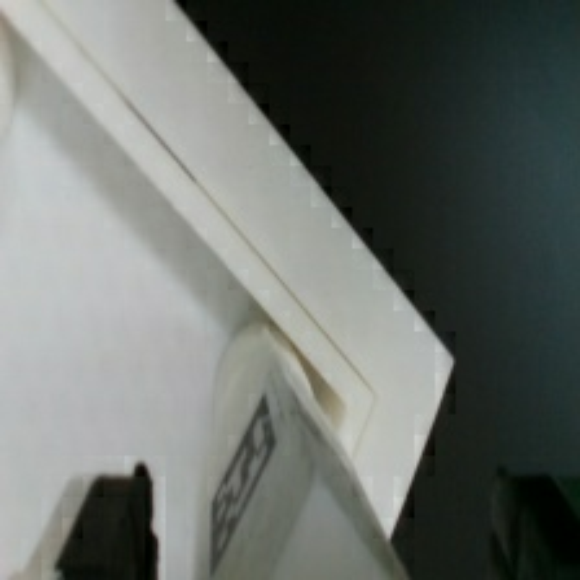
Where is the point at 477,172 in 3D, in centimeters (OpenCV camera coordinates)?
(7.3, -2.5, 16.4)

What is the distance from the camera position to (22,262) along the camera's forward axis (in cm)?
13.5

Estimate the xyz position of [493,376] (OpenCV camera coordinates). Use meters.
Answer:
(0.084, 0.022, 0.173)

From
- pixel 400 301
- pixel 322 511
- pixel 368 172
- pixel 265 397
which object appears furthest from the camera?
pixel 368 172

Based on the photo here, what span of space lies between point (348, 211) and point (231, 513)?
3.46 inches

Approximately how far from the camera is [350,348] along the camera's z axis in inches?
5.15

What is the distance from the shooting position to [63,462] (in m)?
0.142

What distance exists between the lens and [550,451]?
0.181 m

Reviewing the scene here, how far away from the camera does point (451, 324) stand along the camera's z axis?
0.167m

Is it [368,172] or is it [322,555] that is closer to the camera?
[322,555]

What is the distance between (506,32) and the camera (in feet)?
0.529

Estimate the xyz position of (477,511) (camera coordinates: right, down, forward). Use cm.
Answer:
(7.9, 5.5, 17.7)

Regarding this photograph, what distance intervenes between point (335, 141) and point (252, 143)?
0.043m

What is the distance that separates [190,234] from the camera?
143mm

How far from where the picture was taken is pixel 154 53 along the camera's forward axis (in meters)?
0.115

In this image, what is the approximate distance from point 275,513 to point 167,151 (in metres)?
0.071

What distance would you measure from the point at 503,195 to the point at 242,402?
121 millimetres

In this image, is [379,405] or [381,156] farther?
[381,156]

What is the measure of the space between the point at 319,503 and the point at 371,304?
7.3cm

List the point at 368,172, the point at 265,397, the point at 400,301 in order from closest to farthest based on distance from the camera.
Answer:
1. the point at 265,397
2. the point at 400,301
3. the point at 368,172

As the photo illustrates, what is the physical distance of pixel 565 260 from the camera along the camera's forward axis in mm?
174

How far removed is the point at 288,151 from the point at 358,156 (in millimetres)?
42

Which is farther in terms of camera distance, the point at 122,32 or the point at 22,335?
the point at 22,335
